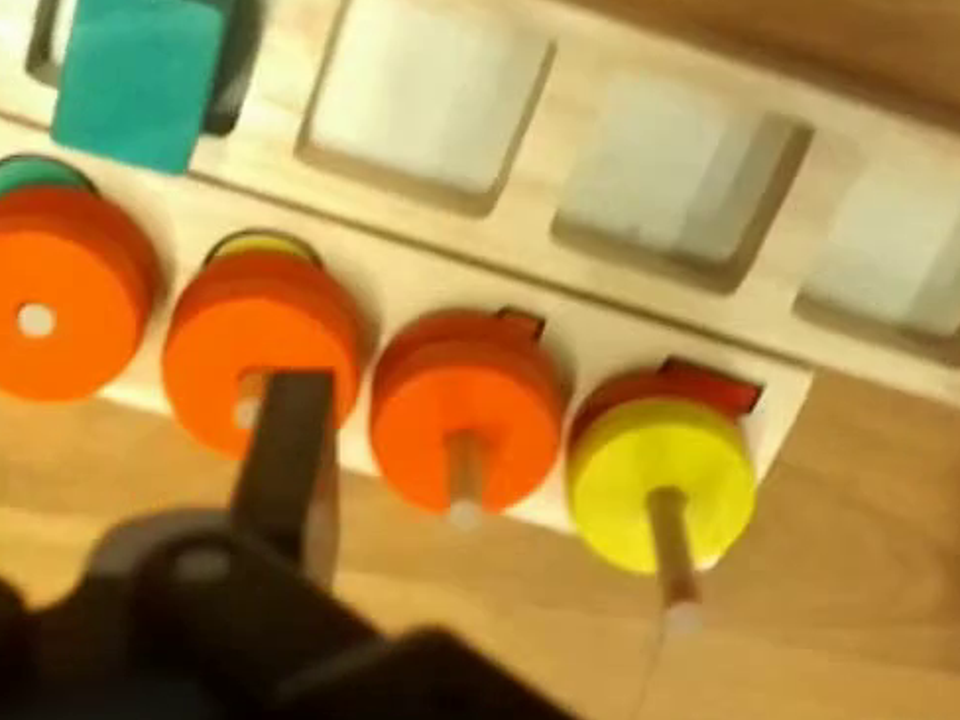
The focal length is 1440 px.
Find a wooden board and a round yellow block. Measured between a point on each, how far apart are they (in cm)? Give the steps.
Wooden board: at (866, 142), depth ≈ 26.8 cm
Round yellow block: at (663, 443), depth ≈ 27.5 cm
Gap in the image plane ≈ 6.8 cm
Depth gap = 27.5 - 26.8 = 0.7 cm
Straight-line distance = √(gap in the image plane² + depth gap²) = √(6.8² + 0.7²) = 6.8 cm
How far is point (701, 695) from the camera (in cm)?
34.2
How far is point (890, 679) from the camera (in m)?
0.340
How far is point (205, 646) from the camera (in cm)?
10.6
